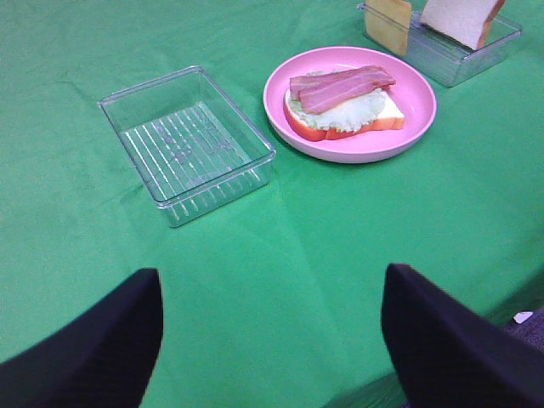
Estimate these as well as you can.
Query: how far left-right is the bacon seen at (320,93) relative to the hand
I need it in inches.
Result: Right: 3 in.
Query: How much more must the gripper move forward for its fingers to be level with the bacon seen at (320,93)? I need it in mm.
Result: Roughly 425 mm.
